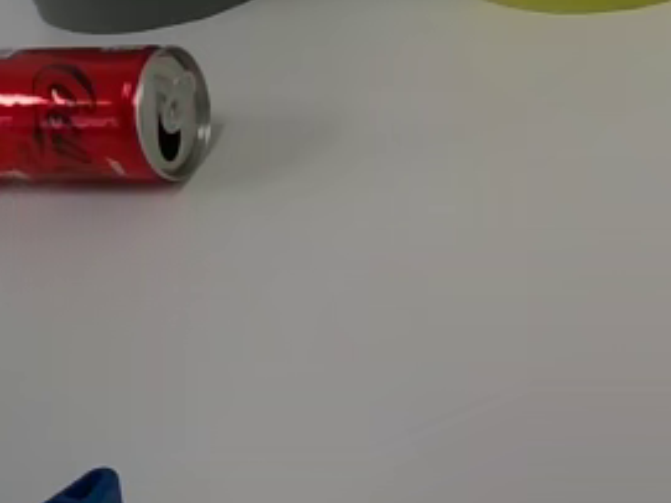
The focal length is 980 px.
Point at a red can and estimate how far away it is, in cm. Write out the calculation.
Position in the image: (134, 112)
Opposite edges: (61, 48), (61, 179)
Apparent size = 179 - 48 = 131 px
Real size: about 5.1 cm
Depth = focal length * real size / apparent size = 980 * 5.1 / 131 = 38.2 cm
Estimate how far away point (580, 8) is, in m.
0.466
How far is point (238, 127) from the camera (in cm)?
41.8
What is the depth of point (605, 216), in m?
0.337
